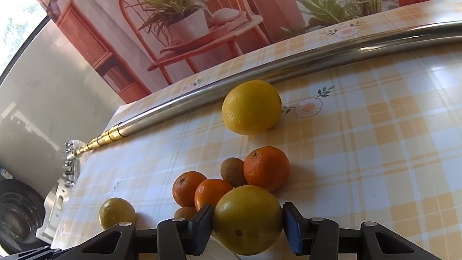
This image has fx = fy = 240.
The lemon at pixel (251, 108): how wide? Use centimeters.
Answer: 6.1cm
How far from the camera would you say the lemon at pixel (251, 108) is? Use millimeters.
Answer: 223mm
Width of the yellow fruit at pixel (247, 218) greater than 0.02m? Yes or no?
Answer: yes
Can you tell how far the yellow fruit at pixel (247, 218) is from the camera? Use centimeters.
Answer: 11.8cm
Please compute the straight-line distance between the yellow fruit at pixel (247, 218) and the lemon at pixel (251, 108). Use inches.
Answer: 5.0in
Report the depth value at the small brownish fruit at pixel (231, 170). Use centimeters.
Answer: 21.0cm
